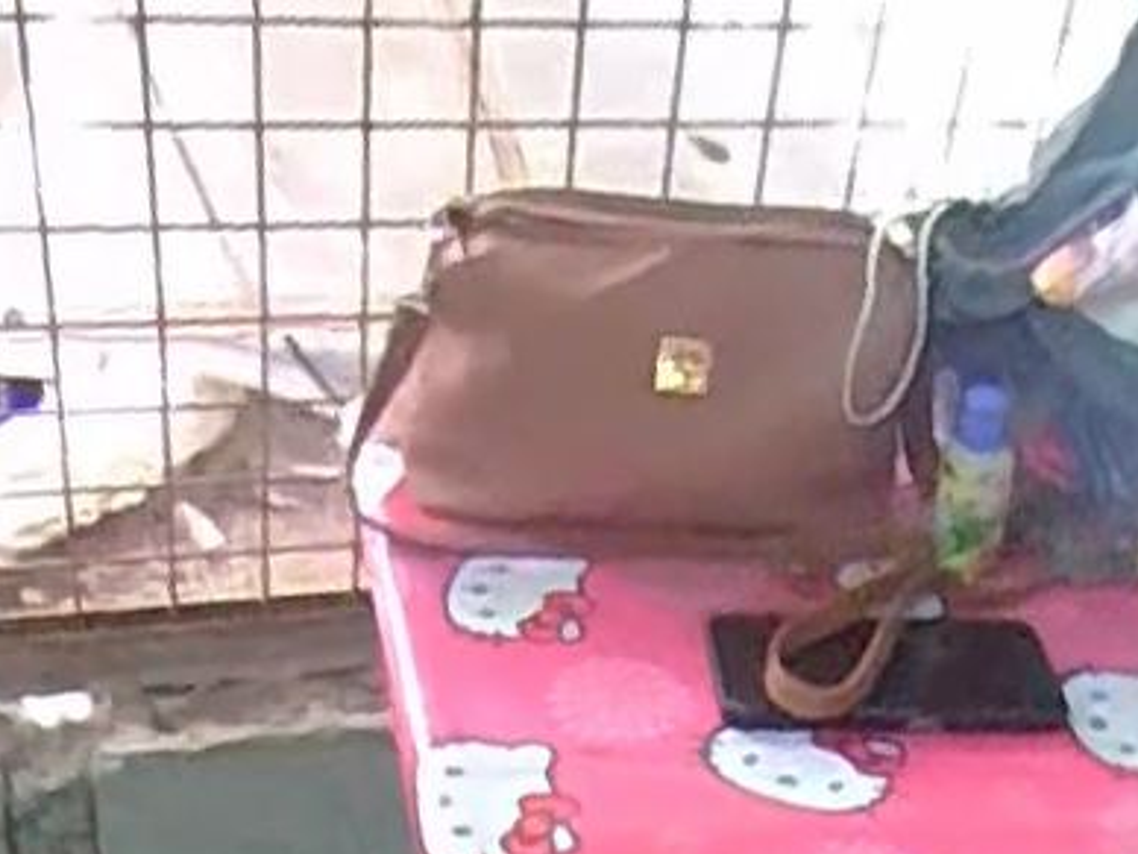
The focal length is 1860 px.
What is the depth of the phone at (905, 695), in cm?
89.6
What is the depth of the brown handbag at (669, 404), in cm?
94.5
